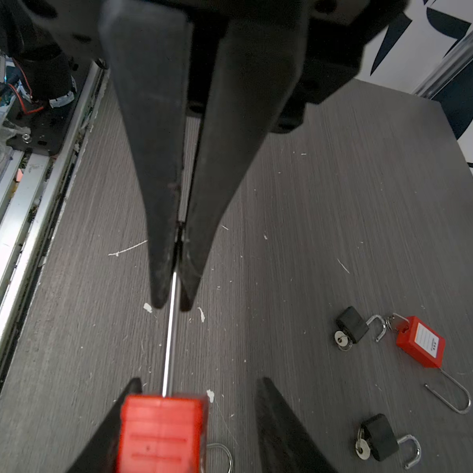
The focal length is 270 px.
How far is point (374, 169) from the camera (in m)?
0.471
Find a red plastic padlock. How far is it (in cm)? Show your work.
Position in the image: (418, 340)
Endpoints: (410, 355), (431, 328)
Size in the image = √((431 - 410)² + (355 - 328)²) = 34 px
Physical size ≈ 4.3 cm
Depth = focal length × physical size / size in the image = 270 × 4.3 / 34 = 34.1 cm
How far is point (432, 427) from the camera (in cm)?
30.6
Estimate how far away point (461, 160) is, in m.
0.539
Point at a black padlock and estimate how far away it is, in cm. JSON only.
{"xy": [349, 321], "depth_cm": 32.5}
